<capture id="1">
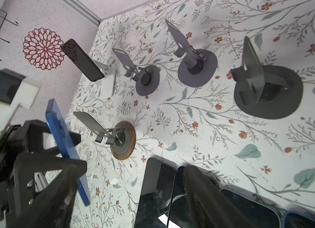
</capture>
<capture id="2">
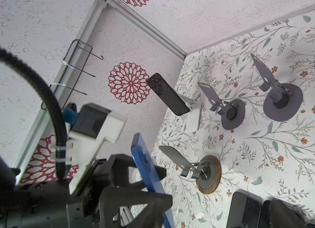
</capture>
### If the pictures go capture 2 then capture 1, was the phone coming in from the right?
Yes.

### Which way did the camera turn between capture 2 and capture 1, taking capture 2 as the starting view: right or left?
Right.

